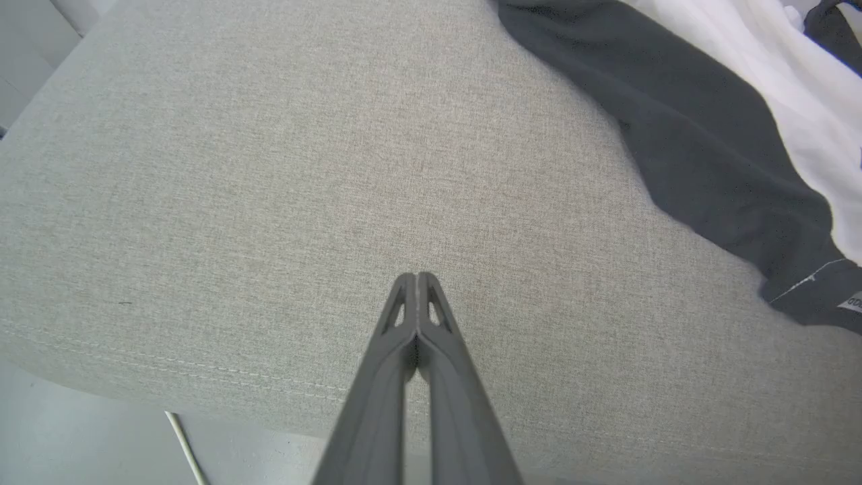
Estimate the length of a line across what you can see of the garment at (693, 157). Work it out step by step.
Real span ≈ 8.8 cm
Endpoints: (651, 194), (762, 98)
Span in pixels = √((762 - 651)² + (194 - 98)²) = 147 px
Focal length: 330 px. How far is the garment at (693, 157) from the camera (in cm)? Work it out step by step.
Distance = focal length × real span / span in pixels = 330 × 8.8 / 147 = 19.8 cm
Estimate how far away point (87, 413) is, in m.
0.452
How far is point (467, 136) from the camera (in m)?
0.219
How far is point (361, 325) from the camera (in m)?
0.189
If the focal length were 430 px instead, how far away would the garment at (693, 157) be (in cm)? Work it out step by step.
Distance = focal length × real span / span in pixels = 430 × 8.8 / 147 = 25.7 cm
